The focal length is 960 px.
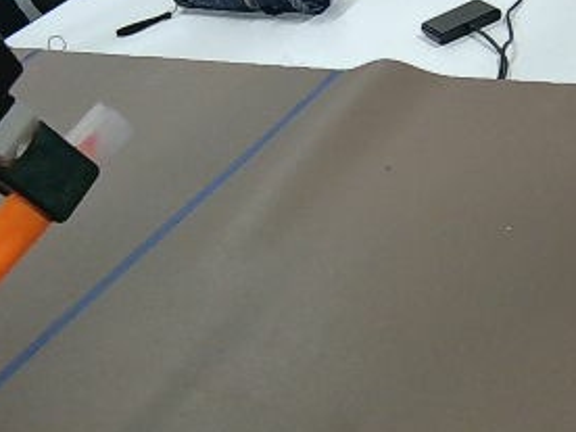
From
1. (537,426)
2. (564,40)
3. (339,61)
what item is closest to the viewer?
(537,426)

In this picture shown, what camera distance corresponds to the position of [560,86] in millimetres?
639

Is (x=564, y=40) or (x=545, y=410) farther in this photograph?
(x=564, y=40)

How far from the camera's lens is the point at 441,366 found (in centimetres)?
46.4

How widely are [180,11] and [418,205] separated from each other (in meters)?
0.804

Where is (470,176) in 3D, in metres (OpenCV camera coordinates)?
(0.112, -0.024, 0.588)

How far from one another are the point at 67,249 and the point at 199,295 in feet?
0.444

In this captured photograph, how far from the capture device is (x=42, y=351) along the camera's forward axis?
0.577 metres

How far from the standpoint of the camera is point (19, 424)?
0.529m

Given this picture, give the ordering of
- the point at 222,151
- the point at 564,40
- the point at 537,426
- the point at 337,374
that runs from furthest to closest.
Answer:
the point at 564,40
the point at 222,151
the point at 337,374
the point at 537,426

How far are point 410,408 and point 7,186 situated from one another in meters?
0.238

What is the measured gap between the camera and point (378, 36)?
41.28 inches

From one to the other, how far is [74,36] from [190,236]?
788 mm

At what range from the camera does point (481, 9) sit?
39.64 inches

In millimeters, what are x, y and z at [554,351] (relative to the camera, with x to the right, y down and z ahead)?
(125, 64, 449)

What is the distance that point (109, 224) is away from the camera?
2.222 feet

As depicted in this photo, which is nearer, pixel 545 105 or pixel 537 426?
pixel 537 426

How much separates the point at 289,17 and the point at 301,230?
62.7 centimetres

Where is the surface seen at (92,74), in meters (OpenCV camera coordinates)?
(-0.185, -0.135, 0.922)

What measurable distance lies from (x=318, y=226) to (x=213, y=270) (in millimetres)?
69

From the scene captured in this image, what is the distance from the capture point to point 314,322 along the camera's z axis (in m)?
0.522

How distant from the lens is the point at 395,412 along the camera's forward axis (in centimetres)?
45.0

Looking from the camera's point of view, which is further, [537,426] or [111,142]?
[537,426]
